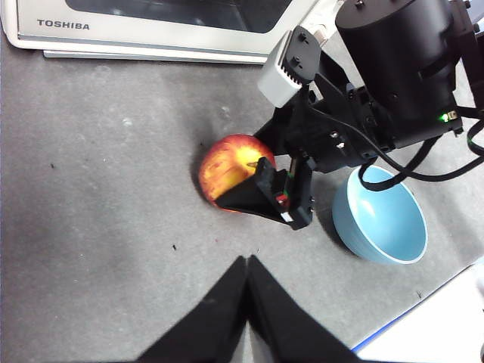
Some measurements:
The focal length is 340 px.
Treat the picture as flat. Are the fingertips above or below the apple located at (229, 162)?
The fingertips appear below the apple located at (229, 162) in the picture.
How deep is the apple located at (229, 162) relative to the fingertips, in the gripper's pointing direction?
18.7 centimetres ahead.
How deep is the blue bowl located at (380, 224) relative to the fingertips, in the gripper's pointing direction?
29.4 centimetres ahead.
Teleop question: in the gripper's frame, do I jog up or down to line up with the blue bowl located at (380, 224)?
Shift down.
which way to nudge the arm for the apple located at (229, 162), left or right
Left, judging by the image.
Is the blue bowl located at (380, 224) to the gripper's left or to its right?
right
